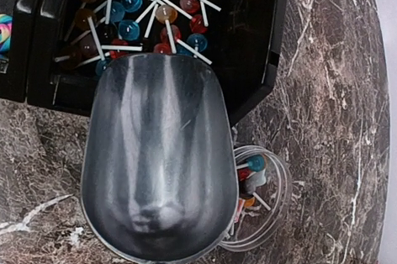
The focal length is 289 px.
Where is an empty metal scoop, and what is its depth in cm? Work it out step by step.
Location: (157, 158)
Edge pixels: (82, 192), (237, 192)
Span in the image = 237 - 82 = 155 px
True span ≈ 5.6 cm
Distance from the camera = focal length × true span / span in the image = 289 × 5.6 / 155 = 10.4 cm
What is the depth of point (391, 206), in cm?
46.9
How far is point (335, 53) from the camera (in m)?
0.313
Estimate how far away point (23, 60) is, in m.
0.124
